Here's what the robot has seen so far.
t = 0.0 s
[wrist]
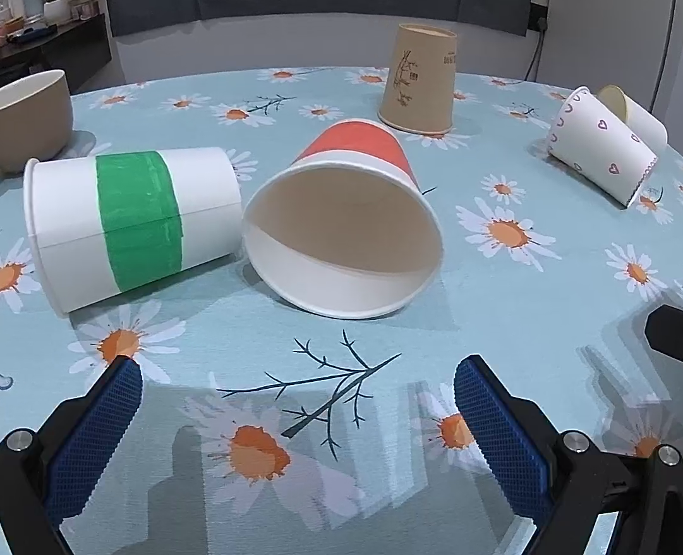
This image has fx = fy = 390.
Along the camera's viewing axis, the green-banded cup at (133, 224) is 13.4 centimeters out.
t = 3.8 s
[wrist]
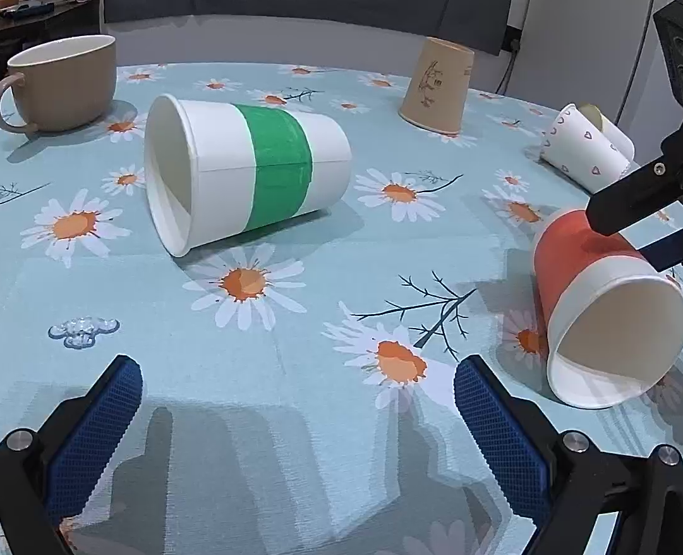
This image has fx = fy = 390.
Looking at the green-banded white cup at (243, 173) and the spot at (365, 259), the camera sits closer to the green-banded white cup at (243, 173).
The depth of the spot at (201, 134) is 13.4 centimeters.
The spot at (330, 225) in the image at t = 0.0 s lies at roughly 16.5 centimeters from the camera.
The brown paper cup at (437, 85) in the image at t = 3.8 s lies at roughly 33.5 centimeters from the camera.
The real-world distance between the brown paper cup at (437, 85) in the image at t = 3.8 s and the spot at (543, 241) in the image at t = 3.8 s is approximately 22.1 centimeters.
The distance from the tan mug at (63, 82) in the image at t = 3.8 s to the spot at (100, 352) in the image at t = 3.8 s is 22.4 centimeters.
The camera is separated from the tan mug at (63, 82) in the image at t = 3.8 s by 20.9 centimeters.
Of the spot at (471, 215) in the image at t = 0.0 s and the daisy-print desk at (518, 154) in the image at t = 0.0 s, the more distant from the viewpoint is the daisy-print desk at (518, 154) in the image at t = 0.0 s.
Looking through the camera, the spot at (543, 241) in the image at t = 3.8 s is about 18.7 centimeters away.
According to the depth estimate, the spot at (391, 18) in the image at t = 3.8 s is 88.8 centimeters from the camera.
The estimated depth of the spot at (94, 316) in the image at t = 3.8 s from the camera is 13.9 centimeters.
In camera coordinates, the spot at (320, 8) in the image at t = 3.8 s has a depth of 82.6 centimeters.
